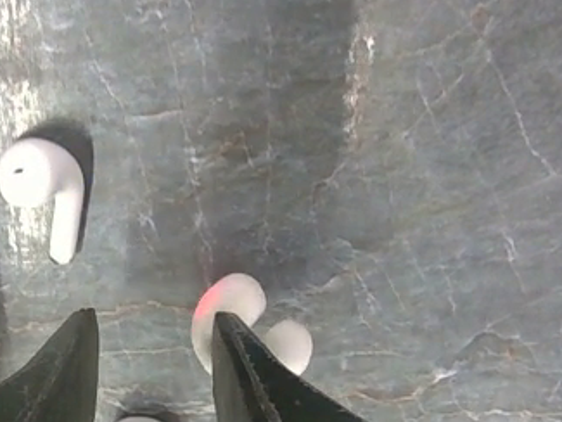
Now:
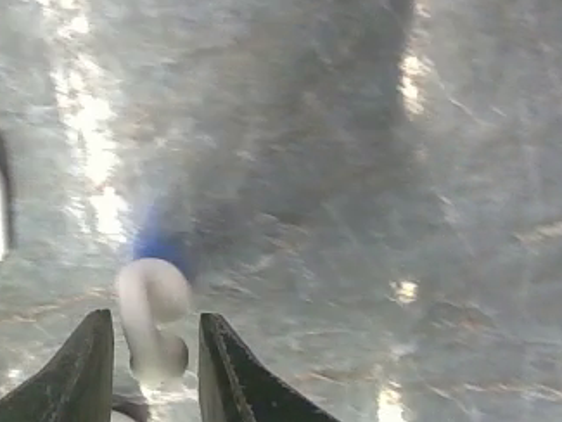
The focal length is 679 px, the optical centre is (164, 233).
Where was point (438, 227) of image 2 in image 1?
[498, 264]
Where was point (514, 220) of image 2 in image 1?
out of view
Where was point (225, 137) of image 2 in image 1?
[315, 164]
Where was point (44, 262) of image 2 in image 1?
[107, 268]
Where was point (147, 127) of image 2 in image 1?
[240, 146]
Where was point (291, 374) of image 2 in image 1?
[334, 391]
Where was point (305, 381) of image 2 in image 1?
[346, 398]
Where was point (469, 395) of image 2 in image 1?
[496, 419]
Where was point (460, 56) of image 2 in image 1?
[547, 112]
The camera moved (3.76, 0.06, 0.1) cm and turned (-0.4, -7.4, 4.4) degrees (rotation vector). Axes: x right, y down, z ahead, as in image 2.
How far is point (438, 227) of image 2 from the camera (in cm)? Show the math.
Match in image 1: (498, 264)
Lens distortion: small
Without the rotation = (498, 264) rotated by (0.4, 7.4, -4.4) degrees = (616, 230)
Disparity in x = 616 − 438 = 178 px
Pixels from centre = 616 − 164 = 452 px
Depth = (focal length × move right − pixels from centre × move ahead) / disparity = (679 × 3.76 − 452 × 0.1) / 178 = (2553.04 − 45.2) / 178 = 2507.84 / 178 = 14.1 cm
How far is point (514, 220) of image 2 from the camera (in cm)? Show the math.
Match in image 1: out of view, so can't triangulate
Depth by eye ≈ 13.6 cm
